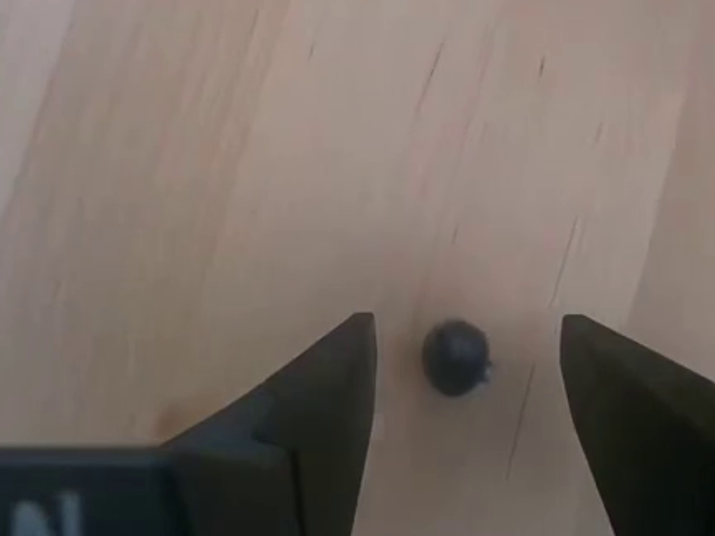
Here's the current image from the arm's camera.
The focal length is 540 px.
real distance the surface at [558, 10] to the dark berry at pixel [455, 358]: 8.1 cm
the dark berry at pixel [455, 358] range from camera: 10.9 cm
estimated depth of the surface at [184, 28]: 11.9 cm
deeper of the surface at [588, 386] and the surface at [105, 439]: The surface at [105, 439]
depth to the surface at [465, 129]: 11.5 cm
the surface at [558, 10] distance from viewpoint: 11.5 cm
